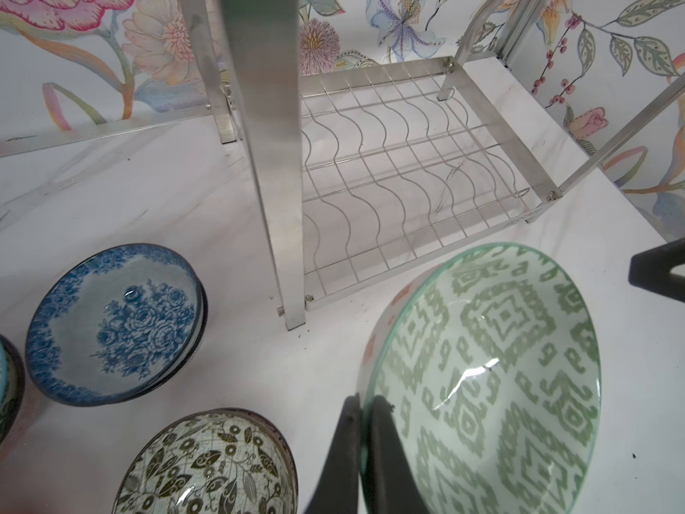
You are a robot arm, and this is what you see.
**Question:** The black-and-white bowl near (212, 463) and the spot at pixel (338, 68): which of them is farther from the lens?
**Answer:** Looks like the spot at pixel (338, 68).

**Question:** please estimate depth for the blue floral bowl near (109, 324)
**Answer:** It's roughly 27.2 cm from the lens.

**Question:** For the log: distance between the blue floral bowl near (109, 324) and the black-and-white bowl near (212, 463)?
**Answer:** That's roughly 14.4 cm.

**Question:** Depth difference? the spot at pixel (99, 424) vs. the spot at pixel (363, 420).
**Answer:** 18.6 cm farther.

**Question:** Can you tell how far the spot at pixel (428, 415) is from the camera?
**Answer:** I'd estimate 12.5 cm.

